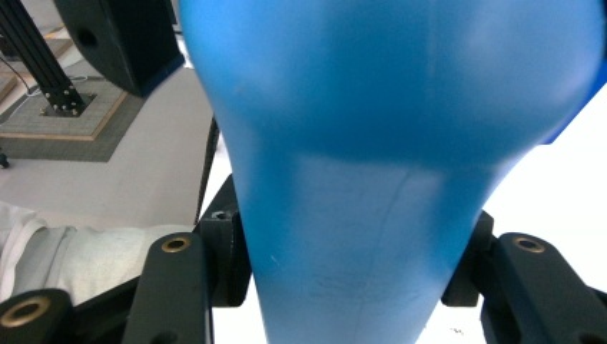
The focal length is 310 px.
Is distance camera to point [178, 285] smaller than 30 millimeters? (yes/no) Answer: no
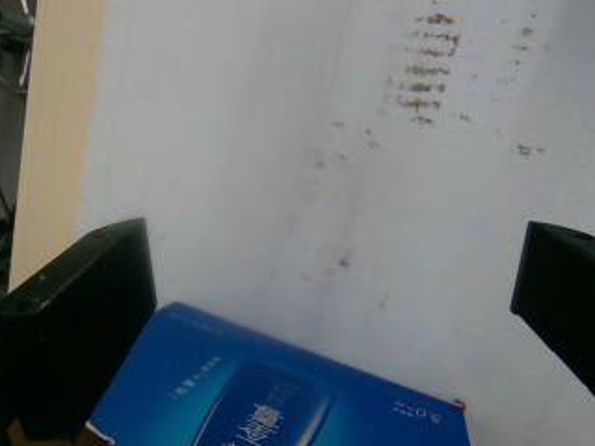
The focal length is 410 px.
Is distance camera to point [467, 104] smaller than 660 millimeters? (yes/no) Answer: yes
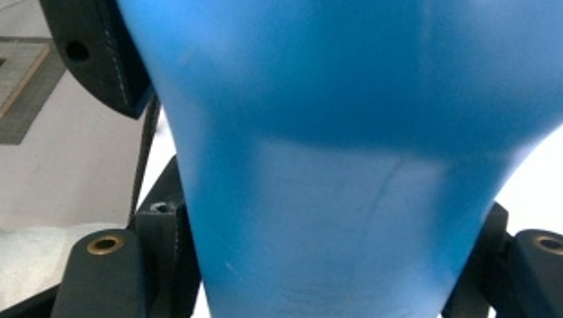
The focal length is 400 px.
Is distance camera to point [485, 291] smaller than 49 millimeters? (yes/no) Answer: no
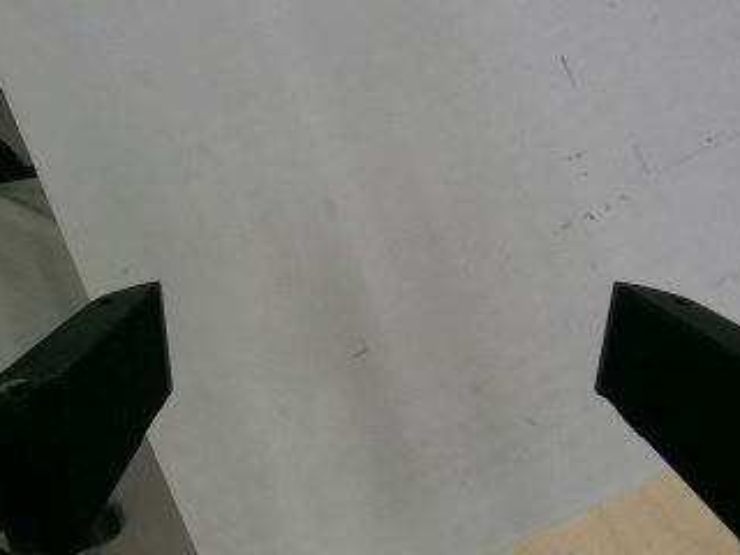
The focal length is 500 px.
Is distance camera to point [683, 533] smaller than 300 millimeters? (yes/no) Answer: yes
